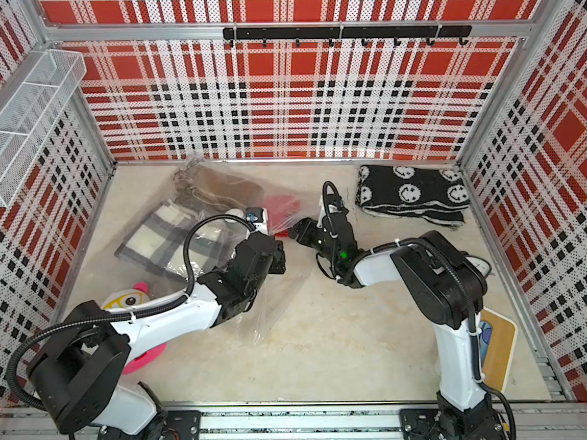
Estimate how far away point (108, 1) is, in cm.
86.9
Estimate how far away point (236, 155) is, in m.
1.290
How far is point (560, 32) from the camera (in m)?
0.862
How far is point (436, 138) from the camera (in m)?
1.216
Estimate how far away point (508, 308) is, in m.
0.928
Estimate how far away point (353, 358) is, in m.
0.848
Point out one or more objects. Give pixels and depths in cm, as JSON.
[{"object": "brown plaid scarf", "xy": [196, 183], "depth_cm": 109.8}, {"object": "black smiley face scarf", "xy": [440, 195], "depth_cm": 107.7}, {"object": "cream grey plaid scarf", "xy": [161, 240], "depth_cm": 96.9}, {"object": "aluminium front rail", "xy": [535, 429], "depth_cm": 76.2}, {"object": "pink panda toy", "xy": [139, 292], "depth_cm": 88.5}]
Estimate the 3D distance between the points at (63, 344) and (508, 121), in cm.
116.3
